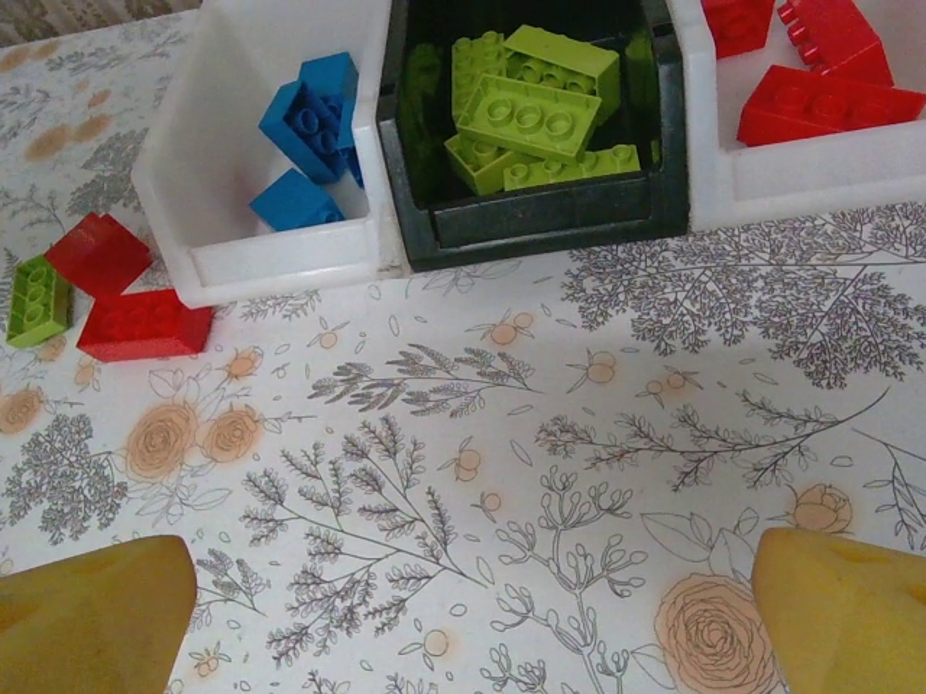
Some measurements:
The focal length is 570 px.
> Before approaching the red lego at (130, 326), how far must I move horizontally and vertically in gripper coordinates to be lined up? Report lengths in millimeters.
The sideways and vertical offset from the gripper's axis to the red lego at (130, 326) is 177 mm to the left and 43 mm down.
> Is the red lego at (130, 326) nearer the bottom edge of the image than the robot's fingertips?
No.
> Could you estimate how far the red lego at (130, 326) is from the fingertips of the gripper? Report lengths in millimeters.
I estimate 273 mm.
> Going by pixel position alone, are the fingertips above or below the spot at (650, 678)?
In the image, the fingertips are above the spot at (650, 678).
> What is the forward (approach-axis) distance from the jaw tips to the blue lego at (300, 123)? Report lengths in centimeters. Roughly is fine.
Something like 26 cm.
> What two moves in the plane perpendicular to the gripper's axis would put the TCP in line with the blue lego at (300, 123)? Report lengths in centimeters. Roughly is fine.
It's 9 cm to the left and 5 cm up in the gripper's frame.
